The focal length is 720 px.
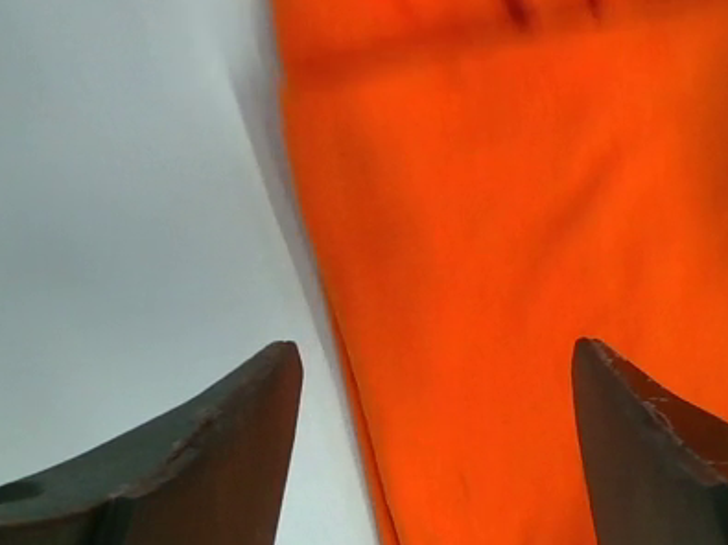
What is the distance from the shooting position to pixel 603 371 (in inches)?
4.78

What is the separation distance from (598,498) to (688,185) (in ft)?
0.541

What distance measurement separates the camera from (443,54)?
0.220 meters

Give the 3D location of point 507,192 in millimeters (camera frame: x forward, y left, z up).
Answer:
(231, -47, 26)

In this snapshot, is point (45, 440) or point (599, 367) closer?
point (599, 367)

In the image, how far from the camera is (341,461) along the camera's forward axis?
0.232 metres

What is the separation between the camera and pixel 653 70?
239mm

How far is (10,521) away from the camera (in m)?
0.058

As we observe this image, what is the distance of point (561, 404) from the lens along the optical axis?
24.8 cm

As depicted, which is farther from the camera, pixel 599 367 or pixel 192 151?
pixel 192 151

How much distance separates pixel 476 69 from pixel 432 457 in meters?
0.124

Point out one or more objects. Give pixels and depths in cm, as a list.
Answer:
- orange t-shirt [583,196]: 24.0 cm

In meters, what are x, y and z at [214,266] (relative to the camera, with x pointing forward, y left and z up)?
(0.216, 0.043, 0.002)

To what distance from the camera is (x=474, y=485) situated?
237 millimetres

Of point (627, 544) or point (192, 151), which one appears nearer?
point (627, 544)

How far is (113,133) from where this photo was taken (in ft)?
0.672

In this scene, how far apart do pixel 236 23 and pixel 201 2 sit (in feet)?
0.035

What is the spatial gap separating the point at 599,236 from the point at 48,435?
0.181 m
